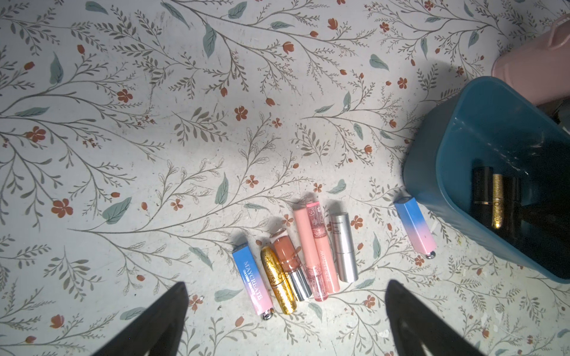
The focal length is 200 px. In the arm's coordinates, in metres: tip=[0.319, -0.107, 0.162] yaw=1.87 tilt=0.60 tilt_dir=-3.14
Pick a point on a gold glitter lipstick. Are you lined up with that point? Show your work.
Gold glitter lipstick: pixel (274, 270)
Where the gripper would land, going straight down: (260, 236)
Gap right in the image ≈ 0.014 m
Gap up in the image ≈ -0.032 m
Image right, in the arm's axes = (cos(yaw), sin(yaw)) = (cos(1.87), sin(1.87)) = (-0.295, 0.956)
Image up, in the arm's axes = (-sin(yaw), cos(yaw)) = (-0.956, -0.295)
Move = gap right * image right + gap up * image up = 0.014 * (-0.295, 0.956) + (-0.032) * (-0.956, -0.295) = (0.026, 0.023) m
New position = tip + move = (0.319, -0.107) + (0.026, 0.023) = (0.345, -0.084) m
Distance to move = sqrt(0.026^2 + 0.023^2) = 0.035 m
Lined up (within 0.02 m)? 0.035 >= 0.02, so no
